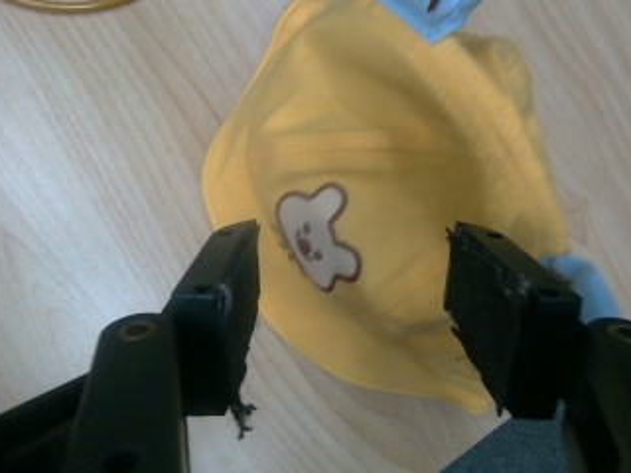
<question>I need to know which is nearer the camera, the yellow hat seen at (x=387, y=198) or pixel (x=503, y=320).</question>
<answer>pixel (x=503, y=320)</answer>
<question>Which is farther from the spot the photo was taken from, pixel (x=328, y=34) or pixel (x=292, y=381)?</question>
<answer>pixel (x=292, y=381)</answer>
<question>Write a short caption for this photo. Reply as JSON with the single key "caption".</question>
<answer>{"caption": "A yellow hat with a cartoon animal face lies on a light wood-grain surface below an open black gripper."}</answer>
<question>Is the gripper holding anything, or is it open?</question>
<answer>The gripper's jaws are open and nothing is clearly gripped between them.</answer>
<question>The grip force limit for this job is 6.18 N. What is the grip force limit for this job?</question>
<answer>6.18 N</answer>
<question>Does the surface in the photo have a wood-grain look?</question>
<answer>Yes, it does.</answer>
